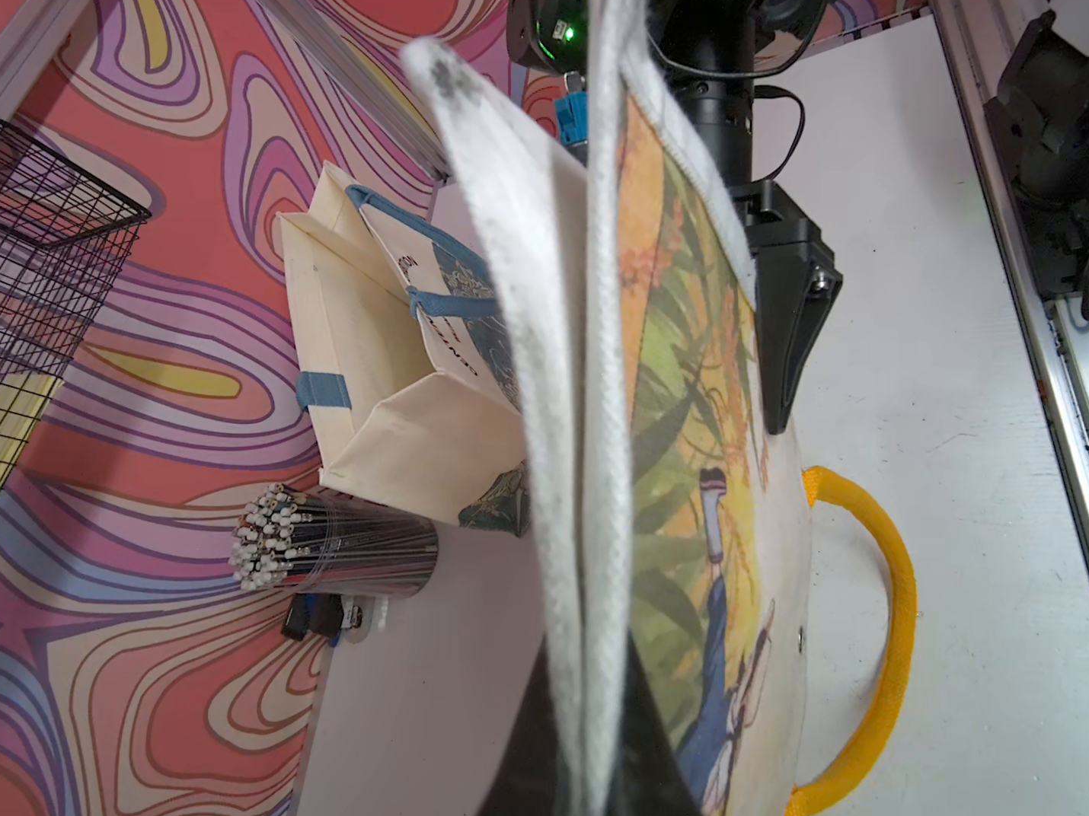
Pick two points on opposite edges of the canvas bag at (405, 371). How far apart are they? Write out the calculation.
Real size ≈ 28.8 cm
Opposite edges: (387, 199), (421, 515)
Size in the image = √((421 - 387)² + (515 - 199)²) = 318 px
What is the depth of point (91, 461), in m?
0.468
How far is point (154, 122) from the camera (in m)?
0.541
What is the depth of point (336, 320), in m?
0.493
